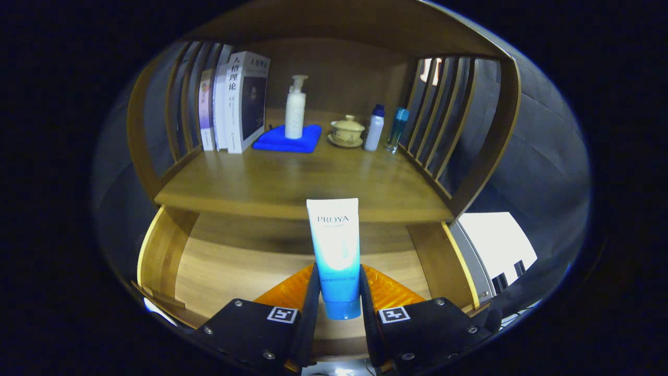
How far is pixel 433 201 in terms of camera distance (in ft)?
0.910

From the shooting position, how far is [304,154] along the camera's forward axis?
0.348 m

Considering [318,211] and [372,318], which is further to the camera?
[318,211]

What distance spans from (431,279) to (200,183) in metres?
0.467

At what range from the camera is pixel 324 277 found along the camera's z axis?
0.114 meters

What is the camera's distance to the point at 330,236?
0.371ft

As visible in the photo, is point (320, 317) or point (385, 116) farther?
point (385, 116)

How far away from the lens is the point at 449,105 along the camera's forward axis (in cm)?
24.3

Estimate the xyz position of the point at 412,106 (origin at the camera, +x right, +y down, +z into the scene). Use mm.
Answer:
(204, -285, 388)

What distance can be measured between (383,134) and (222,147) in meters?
0.445

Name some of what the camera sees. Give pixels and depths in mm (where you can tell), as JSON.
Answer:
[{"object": "lidded cup", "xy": [347, 130], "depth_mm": 360}, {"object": "open drawer", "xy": [156, 250]}, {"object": "capped bottle", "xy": [374, 128], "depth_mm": 362}, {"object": "folded cloth", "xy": [277, 141], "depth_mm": 339}, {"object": "tube", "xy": [335, 250], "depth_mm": 113}, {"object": "wooden countertop", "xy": [292, 185], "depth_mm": 260}]

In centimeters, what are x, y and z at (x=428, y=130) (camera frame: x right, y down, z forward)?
(20.7, -17.1, 33.1)

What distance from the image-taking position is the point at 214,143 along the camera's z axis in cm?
31.0

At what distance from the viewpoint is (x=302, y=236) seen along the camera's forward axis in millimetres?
317

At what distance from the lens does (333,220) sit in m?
0.113

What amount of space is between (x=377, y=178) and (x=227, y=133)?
0.326m

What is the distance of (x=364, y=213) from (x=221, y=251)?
282 millimetres

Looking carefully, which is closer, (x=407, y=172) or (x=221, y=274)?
(x=221, y=274)
